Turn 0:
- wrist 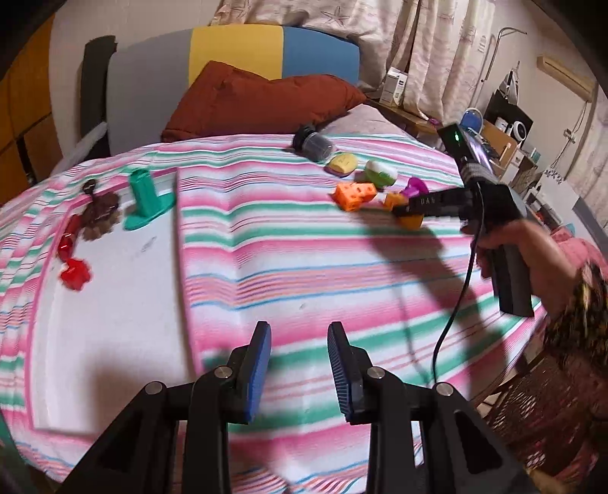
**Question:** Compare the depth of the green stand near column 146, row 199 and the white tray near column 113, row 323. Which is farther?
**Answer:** the green stand

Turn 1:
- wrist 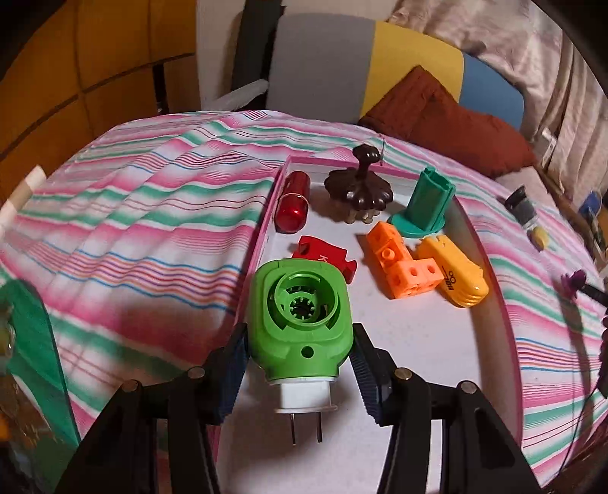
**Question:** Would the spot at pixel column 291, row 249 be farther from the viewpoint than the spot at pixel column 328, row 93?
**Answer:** no

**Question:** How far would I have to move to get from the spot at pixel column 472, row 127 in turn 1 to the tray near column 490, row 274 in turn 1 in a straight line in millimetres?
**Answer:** 466 mm

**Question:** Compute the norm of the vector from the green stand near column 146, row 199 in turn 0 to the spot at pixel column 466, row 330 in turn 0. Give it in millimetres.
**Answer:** 388 mm

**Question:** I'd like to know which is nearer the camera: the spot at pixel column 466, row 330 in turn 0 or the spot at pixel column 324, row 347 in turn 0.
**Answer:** the spot at pixel column 324, row 347 in turn 0

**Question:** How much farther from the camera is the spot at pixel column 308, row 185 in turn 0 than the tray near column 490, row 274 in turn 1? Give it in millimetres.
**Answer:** 180 mm

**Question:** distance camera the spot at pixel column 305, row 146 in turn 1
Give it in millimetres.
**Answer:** 304 mm

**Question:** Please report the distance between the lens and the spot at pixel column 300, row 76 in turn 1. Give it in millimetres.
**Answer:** 686 mm

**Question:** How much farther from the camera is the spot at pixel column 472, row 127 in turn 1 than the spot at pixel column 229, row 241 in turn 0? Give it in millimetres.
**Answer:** 116 mm

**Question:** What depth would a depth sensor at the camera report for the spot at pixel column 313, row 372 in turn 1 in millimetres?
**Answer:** 87 mm

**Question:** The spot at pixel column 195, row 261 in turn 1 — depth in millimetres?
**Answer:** 178 mm

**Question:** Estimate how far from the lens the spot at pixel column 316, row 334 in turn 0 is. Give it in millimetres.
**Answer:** 182 mm

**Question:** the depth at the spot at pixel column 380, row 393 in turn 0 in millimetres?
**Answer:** 61 mm

